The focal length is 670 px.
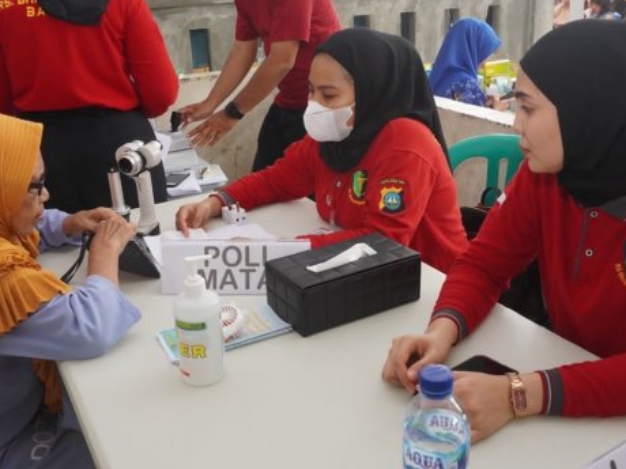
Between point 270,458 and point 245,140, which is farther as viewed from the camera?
point 245,140

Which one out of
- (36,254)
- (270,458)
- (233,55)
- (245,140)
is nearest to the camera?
(270,458)

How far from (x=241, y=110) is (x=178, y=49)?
273cm

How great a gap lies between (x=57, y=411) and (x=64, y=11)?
120 cm

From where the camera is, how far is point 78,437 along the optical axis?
137cm

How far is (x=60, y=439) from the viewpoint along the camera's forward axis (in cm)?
136

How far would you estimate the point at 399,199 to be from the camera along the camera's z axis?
1.59 metres

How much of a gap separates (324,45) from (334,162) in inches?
12.2

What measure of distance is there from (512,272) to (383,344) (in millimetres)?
346

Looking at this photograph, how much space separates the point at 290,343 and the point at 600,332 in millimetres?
584

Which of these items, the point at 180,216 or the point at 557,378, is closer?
the point at 557,378

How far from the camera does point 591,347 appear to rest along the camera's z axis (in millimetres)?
1293

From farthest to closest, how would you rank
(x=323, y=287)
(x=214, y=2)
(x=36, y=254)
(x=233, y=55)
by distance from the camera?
(x=214, y=2) → (x=233, y=55) → (x=36, y=254) → (x=323, y=287)

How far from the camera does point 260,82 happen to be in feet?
8.33

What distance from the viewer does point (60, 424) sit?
1.38 metres

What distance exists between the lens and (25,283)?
3.85 feet

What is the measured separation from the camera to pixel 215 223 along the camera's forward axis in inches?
75.0

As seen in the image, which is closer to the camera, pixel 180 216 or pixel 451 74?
pixel 180 216

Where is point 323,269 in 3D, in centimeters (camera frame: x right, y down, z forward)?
(2, 7, 128)

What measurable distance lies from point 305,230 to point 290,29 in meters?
1.01

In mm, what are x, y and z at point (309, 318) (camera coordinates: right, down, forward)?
(-6, 157, 1238)

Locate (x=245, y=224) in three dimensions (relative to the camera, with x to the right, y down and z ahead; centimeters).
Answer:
(-19, -3, 185)

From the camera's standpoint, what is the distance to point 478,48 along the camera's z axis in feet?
13.3
